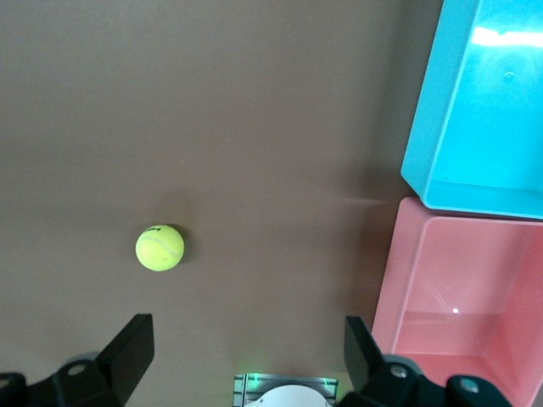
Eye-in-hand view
breadth of the tennis ball: 6.5 cm
the pink bin at column 461, row 305 depth from viewpoint: 55.8 cm
